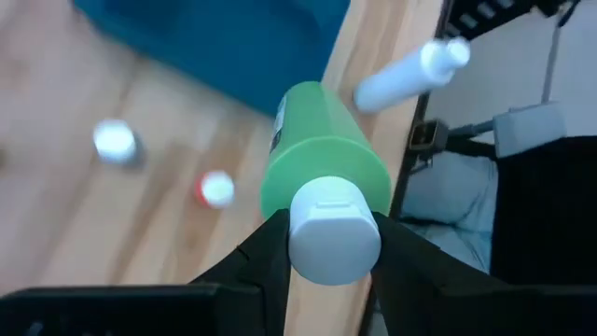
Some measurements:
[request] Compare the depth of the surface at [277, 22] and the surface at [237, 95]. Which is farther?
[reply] the surface at [277, 22]
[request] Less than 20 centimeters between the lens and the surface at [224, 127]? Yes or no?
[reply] no
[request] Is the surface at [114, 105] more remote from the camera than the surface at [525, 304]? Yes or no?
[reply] yes
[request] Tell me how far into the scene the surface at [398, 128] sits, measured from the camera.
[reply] ~47.4 centimeters
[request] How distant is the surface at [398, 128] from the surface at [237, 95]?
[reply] ~26.2 centimeters
